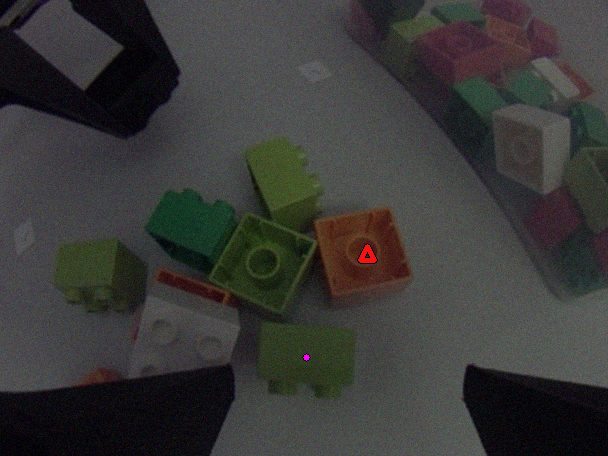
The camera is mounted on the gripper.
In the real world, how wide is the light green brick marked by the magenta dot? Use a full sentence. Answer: A gripper closing on the light green brick marked by the magenta dot needs an opening of about 19mm.
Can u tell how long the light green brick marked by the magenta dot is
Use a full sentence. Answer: Lengthwise, the light green brick marked by the magenta dot comes in at around 32mm.
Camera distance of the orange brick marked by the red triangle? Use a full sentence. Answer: The picture puts the orange brick marked by the red triangle at a depth of 148mm.
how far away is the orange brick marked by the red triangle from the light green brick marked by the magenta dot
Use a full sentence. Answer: The 3D distance between the light green brick marked by the magenta dot and the orange brick marked by the red triangle comes to 50mm.
